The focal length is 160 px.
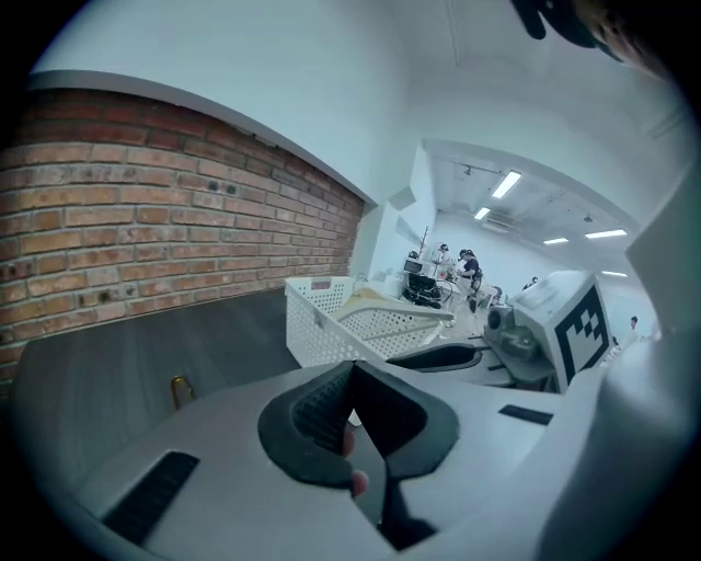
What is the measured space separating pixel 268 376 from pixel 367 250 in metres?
1.240

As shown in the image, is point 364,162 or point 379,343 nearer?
point 379,343

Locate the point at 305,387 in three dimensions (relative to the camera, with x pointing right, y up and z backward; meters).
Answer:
(-0.023, -0.053, -0.071)

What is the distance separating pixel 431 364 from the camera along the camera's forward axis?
0.142 metres

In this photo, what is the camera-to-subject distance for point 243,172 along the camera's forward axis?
51.2 centimetres

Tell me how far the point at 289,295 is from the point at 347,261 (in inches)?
42.21

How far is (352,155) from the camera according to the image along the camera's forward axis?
0.817m

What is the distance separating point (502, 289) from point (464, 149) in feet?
16.790

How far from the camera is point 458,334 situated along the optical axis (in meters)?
2.550

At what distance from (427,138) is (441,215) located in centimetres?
445.8

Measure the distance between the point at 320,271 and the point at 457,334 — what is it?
106.19 inches

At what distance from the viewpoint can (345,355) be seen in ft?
0.904

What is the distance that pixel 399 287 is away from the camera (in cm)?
150.6

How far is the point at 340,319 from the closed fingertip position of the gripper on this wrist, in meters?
0.366

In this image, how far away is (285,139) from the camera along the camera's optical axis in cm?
49.0

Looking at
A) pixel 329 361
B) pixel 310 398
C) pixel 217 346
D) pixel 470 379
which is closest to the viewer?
pixel 310 398

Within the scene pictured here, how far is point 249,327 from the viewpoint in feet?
1.634

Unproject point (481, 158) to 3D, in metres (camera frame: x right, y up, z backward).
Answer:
(1.149, 1.076, -1.042)

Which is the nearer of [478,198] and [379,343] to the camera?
[379,343]

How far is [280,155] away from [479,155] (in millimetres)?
1568

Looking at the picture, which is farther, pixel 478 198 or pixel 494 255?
pixel 494 255

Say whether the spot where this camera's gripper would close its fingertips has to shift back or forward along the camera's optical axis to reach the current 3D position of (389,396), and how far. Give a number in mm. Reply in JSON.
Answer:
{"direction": "back", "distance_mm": 38}

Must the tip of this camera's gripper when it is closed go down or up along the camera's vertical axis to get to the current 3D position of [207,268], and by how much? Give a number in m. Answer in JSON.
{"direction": "up", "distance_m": 0.094}

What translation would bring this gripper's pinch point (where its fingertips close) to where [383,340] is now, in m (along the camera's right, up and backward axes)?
(0.094, -0.138, -0.388)

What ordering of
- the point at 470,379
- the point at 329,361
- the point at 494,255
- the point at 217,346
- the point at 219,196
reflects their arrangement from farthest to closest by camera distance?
the point at 494,255 > the point at 219,196 > the point at 217,346 > the point at 329,361 > the point at 470,379

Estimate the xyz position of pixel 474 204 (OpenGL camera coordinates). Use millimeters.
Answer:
(3708, 2268, -4058)

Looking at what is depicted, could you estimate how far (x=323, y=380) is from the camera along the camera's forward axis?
0.258 ft
